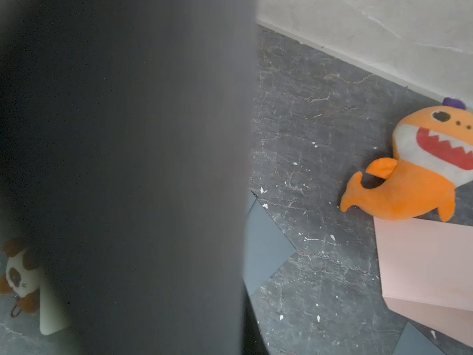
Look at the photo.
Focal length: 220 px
For the envelope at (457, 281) to reach the orange shark toy, which vertical direction in the image does it need to move?
up
which way must the envelope travel sideways to end up centred in the photo?
left
Tell me: which way should the gripper move sideways to avoid the orange shark toy, left or right?
left
